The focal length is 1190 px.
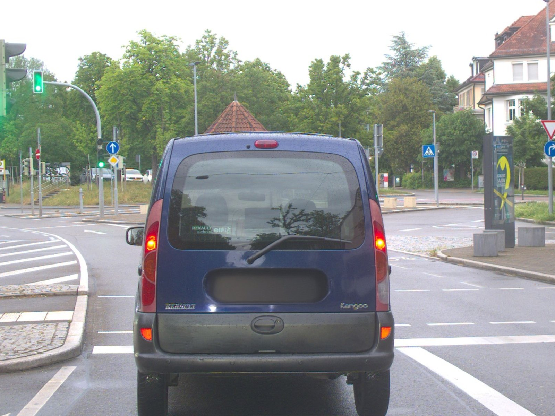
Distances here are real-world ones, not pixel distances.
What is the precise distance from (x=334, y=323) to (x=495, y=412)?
5.23 feet

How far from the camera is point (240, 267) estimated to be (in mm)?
7018

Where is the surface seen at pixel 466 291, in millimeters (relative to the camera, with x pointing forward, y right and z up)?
(16893, 2684, -1179)

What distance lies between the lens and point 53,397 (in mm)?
8679

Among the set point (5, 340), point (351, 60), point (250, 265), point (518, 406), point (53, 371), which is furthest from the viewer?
point (351, 60)

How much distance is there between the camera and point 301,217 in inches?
280

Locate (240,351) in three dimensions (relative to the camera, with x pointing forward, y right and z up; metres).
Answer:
(7.01, -0.22, -0.84)

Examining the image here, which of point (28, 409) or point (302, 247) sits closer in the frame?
point (302, 247)

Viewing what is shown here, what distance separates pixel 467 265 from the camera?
2206 centimetres

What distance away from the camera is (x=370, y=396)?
7272mm

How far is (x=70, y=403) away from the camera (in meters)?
8.30

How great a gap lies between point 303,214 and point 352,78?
72.5 metres

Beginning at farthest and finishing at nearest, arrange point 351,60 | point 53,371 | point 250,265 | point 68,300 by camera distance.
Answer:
point 351,60 → point 68,300 → point 53,371 → point 250,265

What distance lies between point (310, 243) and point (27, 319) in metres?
7.01

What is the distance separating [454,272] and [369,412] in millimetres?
13374

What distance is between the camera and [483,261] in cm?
2165

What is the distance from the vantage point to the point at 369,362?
282 inches

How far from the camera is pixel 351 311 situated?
7039mm

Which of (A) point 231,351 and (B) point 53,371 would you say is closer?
(A) point 231,351

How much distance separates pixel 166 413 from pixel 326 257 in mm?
1321

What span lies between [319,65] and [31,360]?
227 ft

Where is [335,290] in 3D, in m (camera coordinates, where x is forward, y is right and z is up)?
(6.97, 0.34, -0.48)

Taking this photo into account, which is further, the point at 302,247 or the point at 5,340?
the point at 5,340
